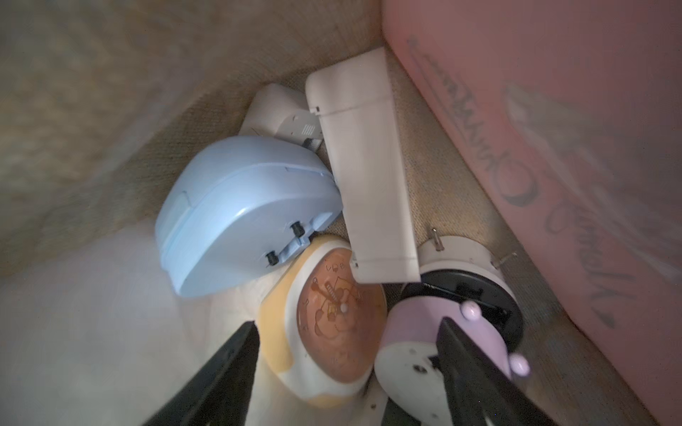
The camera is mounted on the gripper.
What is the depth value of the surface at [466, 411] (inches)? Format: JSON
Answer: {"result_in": 3.1}
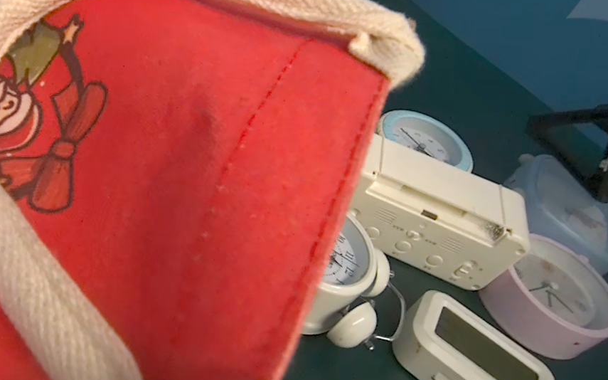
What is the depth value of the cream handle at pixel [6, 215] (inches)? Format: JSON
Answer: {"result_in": 3.8}
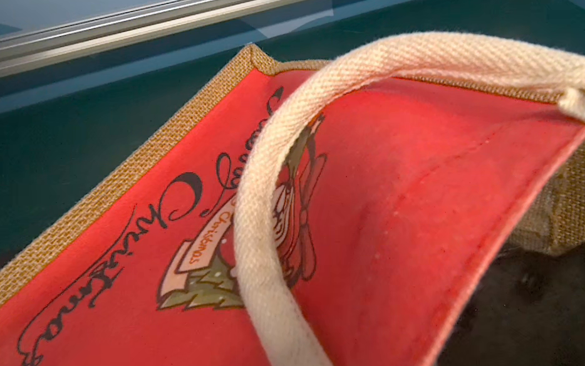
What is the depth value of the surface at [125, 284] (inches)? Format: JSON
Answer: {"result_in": 8.2}
